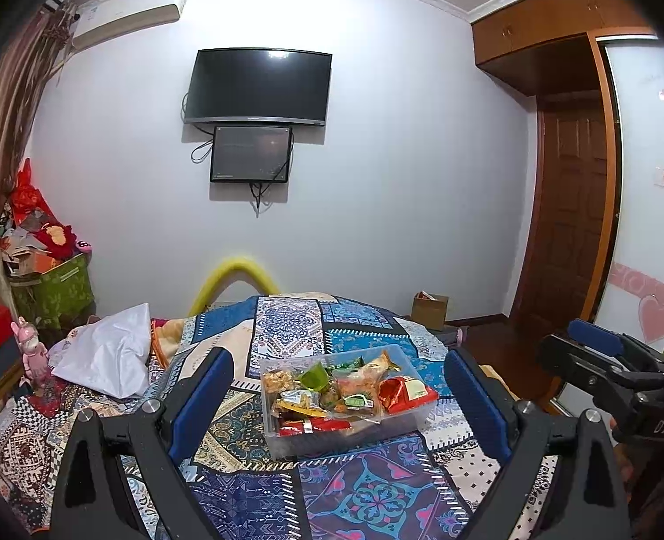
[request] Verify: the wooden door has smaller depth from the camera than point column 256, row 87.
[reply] No
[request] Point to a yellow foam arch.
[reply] column 235, row 266
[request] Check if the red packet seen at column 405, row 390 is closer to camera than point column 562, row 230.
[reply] Yes
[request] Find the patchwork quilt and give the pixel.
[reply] column 361, row 505
